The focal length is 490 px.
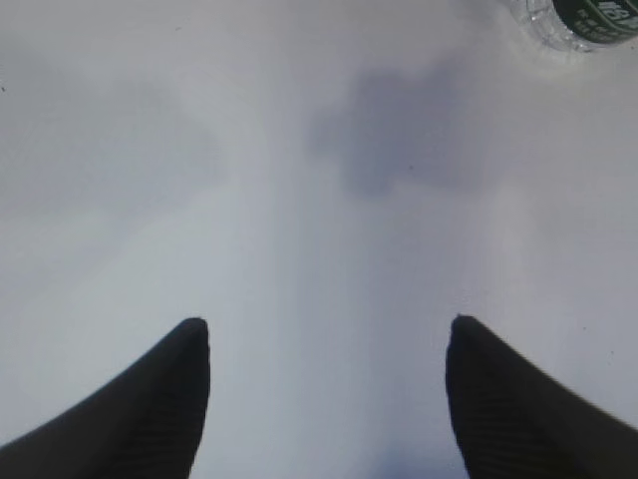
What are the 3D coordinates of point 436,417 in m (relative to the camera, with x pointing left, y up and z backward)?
(-0.065, -0.107, -0.273)

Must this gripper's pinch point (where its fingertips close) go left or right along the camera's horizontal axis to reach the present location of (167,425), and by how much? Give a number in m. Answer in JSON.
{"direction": "left", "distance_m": 0.030}

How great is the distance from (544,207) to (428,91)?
0.295 ft

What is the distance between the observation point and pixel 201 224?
0.832 ft

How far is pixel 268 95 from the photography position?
0.825 feet

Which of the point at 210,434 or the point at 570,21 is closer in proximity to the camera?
the point at 570,21

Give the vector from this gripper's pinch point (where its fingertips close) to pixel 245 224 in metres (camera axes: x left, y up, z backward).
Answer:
(0.041, 0.031, -0.135)

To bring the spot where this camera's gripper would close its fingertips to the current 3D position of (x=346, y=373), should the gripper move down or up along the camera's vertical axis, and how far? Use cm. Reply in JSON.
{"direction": "down", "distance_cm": 5.0}

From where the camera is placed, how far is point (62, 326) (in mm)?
251

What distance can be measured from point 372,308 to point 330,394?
2.04 inches

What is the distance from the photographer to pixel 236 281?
0.257 m

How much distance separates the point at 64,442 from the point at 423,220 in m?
0.217

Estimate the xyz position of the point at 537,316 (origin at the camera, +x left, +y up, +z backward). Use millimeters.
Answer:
(-121, -52, -274)

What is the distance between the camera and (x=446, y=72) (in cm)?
25.9

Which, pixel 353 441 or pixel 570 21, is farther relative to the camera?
pixel 353 441

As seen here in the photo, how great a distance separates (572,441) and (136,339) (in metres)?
0.228

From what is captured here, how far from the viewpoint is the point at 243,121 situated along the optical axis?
25.1cm

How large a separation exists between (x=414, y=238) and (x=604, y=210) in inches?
4.23

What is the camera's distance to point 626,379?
28.1 centimetres

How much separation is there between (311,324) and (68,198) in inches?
5.49

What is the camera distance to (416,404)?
0.890 ft

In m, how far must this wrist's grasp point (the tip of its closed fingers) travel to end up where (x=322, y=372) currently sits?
0.153

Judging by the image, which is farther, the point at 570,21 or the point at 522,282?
the point at 522,282

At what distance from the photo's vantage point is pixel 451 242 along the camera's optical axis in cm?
26.6

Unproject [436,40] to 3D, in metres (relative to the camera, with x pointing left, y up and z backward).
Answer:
(-0.061, 0.095, -0.257)
